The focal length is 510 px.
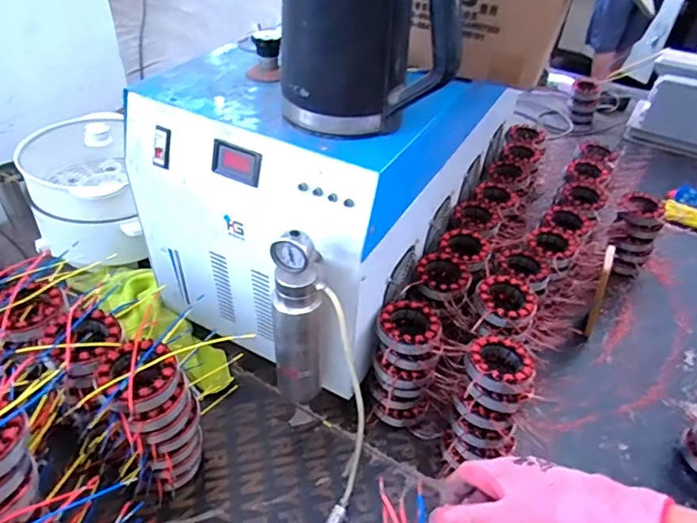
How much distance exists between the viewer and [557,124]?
1582 millimetres

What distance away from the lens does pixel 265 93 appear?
660mm

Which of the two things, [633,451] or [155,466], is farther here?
[633,451]

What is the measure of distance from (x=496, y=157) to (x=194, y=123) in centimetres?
67.8

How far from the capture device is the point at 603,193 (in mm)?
986

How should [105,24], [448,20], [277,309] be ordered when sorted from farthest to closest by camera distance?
[105,24], [277,309], [448,20]

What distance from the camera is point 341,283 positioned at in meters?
0.62

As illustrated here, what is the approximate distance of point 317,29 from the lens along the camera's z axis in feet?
1.71

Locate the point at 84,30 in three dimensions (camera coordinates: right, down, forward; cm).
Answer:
(-59.4, -51.9, 114.6)

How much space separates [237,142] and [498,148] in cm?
67.0

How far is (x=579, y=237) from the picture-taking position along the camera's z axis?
34.82 inches

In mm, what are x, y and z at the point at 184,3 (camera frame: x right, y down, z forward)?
(-477, -749, 1480)

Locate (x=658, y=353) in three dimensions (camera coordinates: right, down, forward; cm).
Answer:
(55.3, 16.3, 90.9)

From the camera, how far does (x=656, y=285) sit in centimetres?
102.6

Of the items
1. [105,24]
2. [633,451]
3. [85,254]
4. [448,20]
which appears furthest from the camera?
[105,24]

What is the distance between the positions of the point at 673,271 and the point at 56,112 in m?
1.38

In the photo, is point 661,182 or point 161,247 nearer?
point 161,247

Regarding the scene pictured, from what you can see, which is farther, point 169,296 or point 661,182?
point 661,182

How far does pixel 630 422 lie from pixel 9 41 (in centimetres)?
135.2

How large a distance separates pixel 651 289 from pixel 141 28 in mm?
1419

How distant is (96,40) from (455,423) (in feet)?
3.75

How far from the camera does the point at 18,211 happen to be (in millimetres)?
1020

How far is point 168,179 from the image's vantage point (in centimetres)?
67.0
